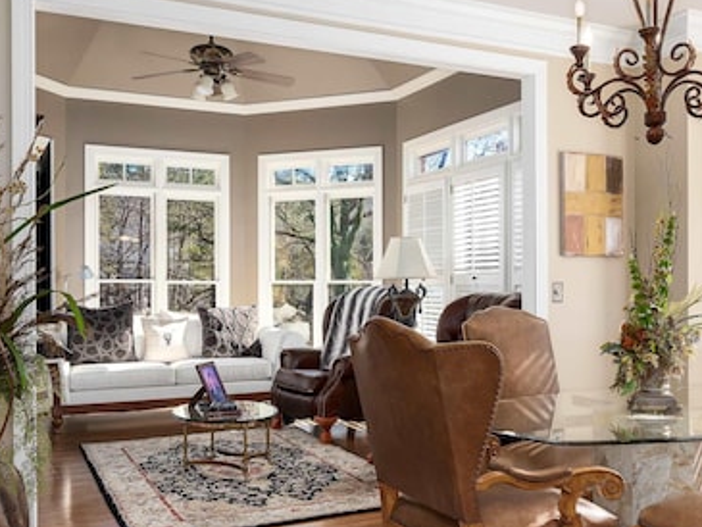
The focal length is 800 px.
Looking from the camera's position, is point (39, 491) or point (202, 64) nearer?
point (39, 491)

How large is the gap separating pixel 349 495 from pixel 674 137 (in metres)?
2.83

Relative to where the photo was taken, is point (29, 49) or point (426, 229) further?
point (426, 229)

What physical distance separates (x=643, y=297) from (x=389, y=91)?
5.52 metres

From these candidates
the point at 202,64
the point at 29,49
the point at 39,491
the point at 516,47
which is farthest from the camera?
the point at 202,64

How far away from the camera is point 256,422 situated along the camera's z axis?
485 centimetres

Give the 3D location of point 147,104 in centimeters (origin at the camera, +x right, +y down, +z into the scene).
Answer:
(-207, -161, 838)

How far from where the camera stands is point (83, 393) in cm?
651

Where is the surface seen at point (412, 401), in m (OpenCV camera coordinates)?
(0.17, 0.39, 2.23)

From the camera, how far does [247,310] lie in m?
7.78

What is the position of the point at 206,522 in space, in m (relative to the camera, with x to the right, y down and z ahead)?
(-0.72, 1.29, 4.00)

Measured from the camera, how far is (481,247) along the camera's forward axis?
6.52 metres

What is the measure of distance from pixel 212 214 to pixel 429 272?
3.18 metres

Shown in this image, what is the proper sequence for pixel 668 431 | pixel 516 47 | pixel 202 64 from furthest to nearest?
pixel 202 64, pixel 516 47, pixel 668 431

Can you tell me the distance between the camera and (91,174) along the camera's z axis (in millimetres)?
8191

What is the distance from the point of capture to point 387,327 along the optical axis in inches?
90.9

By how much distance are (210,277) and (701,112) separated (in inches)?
251

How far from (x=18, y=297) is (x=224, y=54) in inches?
137

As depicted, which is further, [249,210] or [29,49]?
[249,210]

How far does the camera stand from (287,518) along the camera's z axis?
4.06m

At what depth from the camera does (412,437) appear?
229 cm

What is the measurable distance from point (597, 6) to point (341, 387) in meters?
3.12

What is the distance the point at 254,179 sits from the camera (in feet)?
28.3
